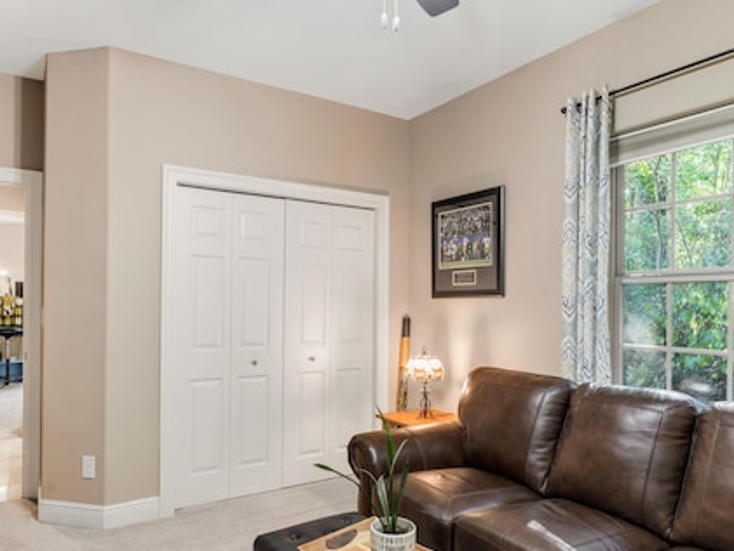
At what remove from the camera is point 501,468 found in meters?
2.66

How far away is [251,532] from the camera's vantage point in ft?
9.96

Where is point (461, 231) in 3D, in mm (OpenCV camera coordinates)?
(661, -308, 3863)

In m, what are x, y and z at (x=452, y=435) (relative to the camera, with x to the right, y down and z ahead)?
(0.46, 0.86, 2.88)

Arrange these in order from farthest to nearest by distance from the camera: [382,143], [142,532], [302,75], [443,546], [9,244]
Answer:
[9,244]
[382,143]
[302,75]
[142,532]
[443,546]

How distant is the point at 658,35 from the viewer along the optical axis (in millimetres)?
2758

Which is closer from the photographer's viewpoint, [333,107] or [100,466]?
[100,466]

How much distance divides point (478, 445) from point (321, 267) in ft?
5.97

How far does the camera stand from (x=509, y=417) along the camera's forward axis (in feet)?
8.85

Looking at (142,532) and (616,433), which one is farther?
(142,532)

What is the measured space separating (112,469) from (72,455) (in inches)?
9.8

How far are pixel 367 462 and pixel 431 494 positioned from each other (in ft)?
1.26

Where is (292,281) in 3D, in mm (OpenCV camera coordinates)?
(-544, 49, 3915)

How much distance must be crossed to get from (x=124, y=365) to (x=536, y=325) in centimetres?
248

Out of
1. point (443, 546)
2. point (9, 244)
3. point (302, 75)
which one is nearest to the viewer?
point (443, 546)

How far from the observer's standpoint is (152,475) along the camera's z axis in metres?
3.25

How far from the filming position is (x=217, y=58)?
11.1 ft

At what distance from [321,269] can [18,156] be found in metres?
2.12

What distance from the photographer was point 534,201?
3344mm

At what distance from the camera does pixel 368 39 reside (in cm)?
316

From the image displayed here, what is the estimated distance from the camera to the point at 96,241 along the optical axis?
3.18 meters

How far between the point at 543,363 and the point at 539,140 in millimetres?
1339
